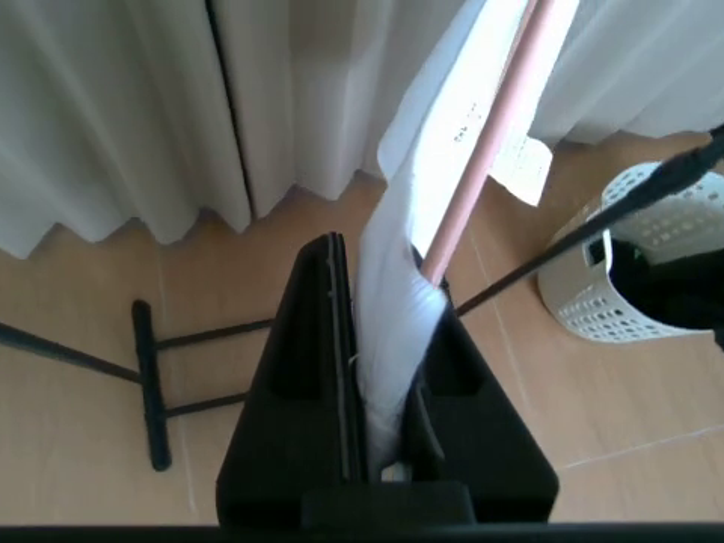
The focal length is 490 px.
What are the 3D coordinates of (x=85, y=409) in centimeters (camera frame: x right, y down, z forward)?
(-66.6, 33.2, 111.5)

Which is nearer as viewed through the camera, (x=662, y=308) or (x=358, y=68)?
(x=358, y=68)

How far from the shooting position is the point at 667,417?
129.4 cm

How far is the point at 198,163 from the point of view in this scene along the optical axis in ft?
3.278

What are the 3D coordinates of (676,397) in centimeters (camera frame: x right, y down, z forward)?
(79.8, 32.2, 131.4)

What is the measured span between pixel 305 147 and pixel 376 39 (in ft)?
1.131

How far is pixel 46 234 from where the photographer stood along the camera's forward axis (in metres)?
1.210

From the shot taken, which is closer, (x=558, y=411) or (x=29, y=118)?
(x=29, y=118)

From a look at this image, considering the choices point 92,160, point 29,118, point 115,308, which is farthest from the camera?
point 115,308

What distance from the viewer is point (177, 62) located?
0.702 metres

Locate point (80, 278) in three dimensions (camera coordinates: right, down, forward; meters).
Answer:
(-0.723, 0.017, 1.193)

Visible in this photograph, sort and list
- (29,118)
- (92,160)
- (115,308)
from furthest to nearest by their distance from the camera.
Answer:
(115,308) → (92,160) → (29,118)

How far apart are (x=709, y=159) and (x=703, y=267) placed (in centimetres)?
78.7

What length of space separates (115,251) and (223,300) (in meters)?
0.321

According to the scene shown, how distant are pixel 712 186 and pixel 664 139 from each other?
50.9 centimetres

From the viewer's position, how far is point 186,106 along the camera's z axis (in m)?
0.807

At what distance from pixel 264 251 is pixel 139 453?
57.6 cm

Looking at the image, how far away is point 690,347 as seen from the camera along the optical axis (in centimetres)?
136.7

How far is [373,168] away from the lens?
1310mm

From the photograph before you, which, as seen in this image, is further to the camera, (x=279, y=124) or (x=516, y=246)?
(x=516, y=246)

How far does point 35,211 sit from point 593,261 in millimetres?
1280

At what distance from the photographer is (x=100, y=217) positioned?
1118 mm

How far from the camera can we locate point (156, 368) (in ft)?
3.756
